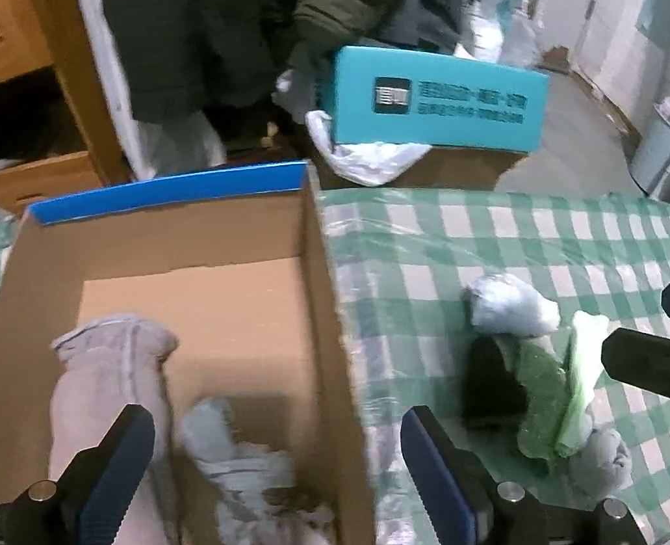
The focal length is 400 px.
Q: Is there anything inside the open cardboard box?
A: Yes, some bundled fabric items.
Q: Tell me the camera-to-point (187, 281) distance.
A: 33.8 centimetres
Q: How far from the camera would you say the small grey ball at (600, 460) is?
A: 27.7 centimetres
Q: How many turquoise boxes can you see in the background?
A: There is one turquoise box.
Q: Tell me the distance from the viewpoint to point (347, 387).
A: 19.4 centimetres
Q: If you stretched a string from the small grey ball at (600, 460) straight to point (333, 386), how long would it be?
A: 27.1 centimetres
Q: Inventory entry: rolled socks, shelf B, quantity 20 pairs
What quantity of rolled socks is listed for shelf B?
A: 20 pairs
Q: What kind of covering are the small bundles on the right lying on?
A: A green-and-white checked tablecloth
